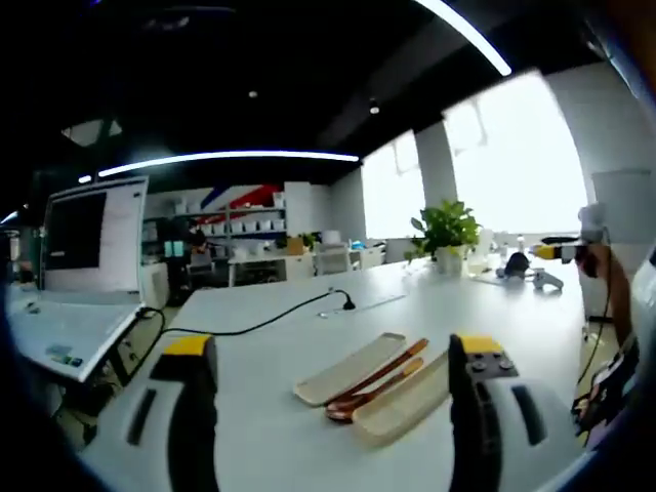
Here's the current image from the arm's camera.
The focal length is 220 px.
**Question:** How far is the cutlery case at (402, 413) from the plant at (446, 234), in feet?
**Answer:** 3.1 ft

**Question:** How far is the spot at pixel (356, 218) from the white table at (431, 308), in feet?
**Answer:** 14.6 ft

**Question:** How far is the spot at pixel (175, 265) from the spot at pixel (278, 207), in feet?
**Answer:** 9.0 ft

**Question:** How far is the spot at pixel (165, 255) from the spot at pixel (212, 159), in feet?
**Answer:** 7.6 ft

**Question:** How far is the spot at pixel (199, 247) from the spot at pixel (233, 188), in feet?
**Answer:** 5.6 ft

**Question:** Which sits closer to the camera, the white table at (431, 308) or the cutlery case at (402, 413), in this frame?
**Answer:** the cutlery case

